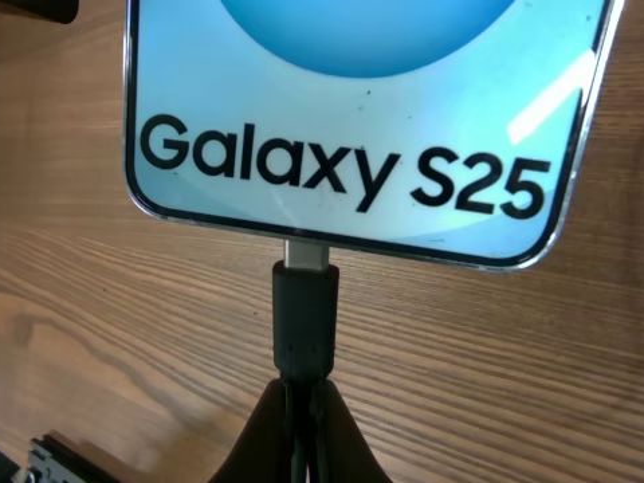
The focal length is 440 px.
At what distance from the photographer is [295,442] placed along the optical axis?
0.083 m

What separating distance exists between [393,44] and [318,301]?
47mm

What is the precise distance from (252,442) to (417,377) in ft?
0.814

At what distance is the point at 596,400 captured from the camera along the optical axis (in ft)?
0.811

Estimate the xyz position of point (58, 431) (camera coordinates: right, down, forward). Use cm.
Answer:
(-30.1, 21.7, 48.0)

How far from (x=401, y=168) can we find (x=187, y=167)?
0.035 meters

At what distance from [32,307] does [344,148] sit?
1.933 feet

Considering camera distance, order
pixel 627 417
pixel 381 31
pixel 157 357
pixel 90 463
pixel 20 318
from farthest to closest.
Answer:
pixel 20 318 > pixel 90 463 > pixel 157 357 > pixel 627 417 > pixel 381 31

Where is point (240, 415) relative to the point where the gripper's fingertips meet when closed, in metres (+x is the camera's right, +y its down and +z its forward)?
(-0.063, 0.110, 0.265)

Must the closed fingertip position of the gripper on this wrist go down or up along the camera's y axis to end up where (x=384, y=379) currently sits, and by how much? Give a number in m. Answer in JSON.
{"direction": "down", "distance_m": 0.061}

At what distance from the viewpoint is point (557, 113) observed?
0.204 feet

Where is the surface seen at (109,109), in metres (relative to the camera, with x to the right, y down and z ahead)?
(-0.240, -0.149, 0.478)

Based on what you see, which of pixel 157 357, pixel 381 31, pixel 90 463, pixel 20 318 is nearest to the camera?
pixel 381 31

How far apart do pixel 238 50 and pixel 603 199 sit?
25.4 cm

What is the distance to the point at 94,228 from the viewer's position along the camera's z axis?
18.68 inches

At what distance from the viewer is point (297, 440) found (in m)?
0.084

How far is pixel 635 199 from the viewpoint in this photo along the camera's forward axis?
246mm

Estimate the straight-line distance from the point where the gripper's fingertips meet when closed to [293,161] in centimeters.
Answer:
5.4

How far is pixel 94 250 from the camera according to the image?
0.471m

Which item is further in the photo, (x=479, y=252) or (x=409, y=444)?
(x=409, y=444)

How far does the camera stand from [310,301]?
8.4 cm

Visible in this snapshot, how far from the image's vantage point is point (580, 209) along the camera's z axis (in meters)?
0.258

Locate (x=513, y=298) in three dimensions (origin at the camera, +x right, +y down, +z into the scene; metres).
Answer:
(0.117, 0.035, 0.271)

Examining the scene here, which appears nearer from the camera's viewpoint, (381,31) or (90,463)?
(381,31)

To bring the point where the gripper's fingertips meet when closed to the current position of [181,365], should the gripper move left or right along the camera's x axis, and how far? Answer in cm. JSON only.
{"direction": "left", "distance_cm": 12.5}

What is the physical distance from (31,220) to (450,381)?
0.534 meters

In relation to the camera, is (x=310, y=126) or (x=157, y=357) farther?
(x=157, y=357)
